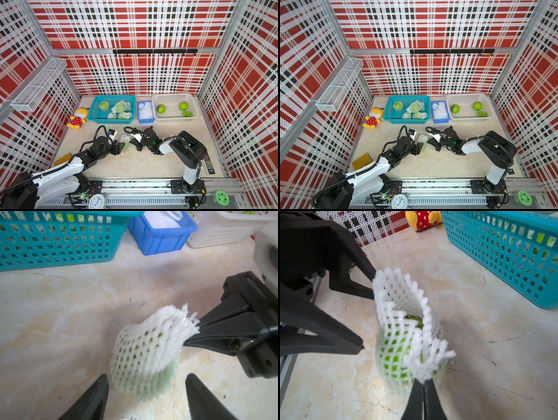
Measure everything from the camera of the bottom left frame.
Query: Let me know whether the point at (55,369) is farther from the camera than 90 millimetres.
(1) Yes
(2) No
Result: 1
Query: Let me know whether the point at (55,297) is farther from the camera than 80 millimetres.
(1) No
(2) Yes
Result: 2
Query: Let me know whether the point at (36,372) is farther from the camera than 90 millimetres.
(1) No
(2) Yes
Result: 2
